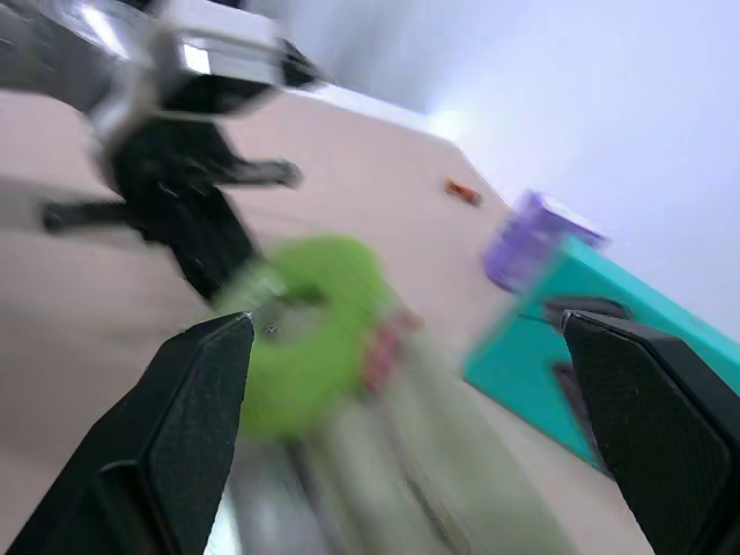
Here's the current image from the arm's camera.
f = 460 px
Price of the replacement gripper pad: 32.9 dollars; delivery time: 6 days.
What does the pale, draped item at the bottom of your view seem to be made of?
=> Fabric, by the look of it.
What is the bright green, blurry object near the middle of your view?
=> It is a bright green ring-shaped object with a hole in its middle.
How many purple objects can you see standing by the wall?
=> There is one purple object.
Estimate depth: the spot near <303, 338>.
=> Estimated at 17.6 centimetres.
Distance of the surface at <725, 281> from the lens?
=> I'd say 50.5 centimetres.
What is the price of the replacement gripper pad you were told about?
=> The replacement gripper pad costs 32.9 dollars.
